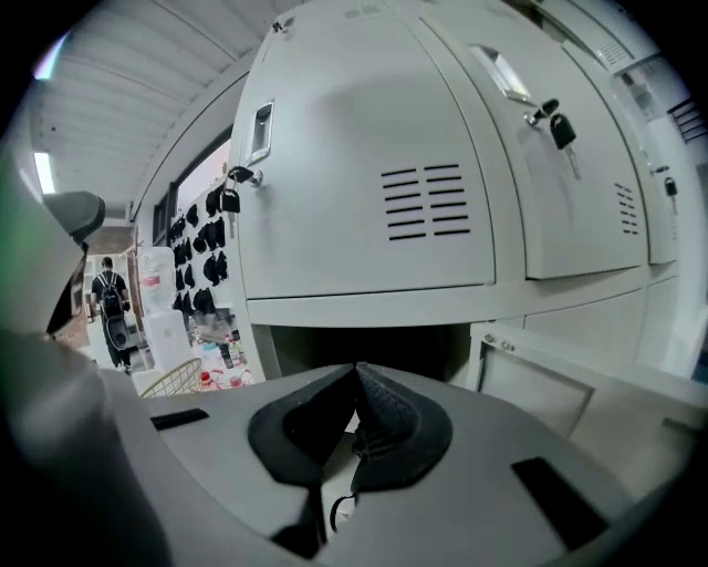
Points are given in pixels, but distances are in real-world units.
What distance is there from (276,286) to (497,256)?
20.9 cm

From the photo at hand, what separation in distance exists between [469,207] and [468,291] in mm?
67

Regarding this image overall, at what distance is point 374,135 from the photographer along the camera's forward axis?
0.123m

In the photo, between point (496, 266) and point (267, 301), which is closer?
point (496, 266)

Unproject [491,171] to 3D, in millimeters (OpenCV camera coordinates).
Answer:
(112, -91, 100)

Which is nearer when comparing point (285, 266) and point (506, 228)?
point (506, 228)

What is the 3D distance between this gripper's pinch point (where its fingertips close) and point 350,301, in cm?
5.3

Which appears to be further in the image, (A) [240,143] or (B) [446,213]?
(A) [240,143]

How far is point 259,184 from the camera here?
0.161 m

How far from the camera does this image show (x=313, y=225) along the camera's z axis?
5.86 inches

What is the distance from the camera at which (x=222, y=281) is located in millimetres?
1283

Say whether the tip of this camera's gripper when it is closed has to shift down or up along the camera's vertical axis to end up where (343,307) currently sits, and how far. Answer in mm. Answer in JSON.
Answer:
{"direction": "up", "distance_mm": 29}

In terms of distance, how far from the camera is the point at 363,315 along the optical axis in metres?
0.145

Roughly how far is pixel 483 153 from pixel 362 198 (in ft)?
0.377

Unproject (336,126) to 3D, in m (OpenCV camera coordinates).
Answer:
(-0.020, -0.154, 0.131)

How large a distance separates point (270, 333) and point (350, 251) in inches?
6.21

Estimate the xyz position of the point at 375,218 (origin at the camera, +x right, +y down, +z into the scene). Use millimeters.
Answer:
(16, -52, 133)

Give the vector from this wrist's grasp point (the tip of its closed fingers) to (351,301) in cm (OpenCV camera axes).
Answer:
(0.2, -3.5, 4.0)

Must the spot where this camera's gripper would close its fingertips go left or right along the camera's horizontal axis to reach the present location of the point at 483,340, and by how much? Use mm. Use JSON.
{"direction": "right", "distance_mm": 106}

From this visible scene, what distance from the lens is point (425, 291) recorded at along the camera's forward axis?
0.421ft

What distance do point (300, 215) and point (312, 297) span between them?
0.265ft

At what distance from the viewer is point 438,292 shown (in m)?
0.125

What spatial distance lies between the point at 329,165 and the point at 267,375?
10.41 inches

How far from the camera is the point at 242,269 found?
0.181 m

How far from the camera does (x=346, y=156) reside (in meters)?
0.132
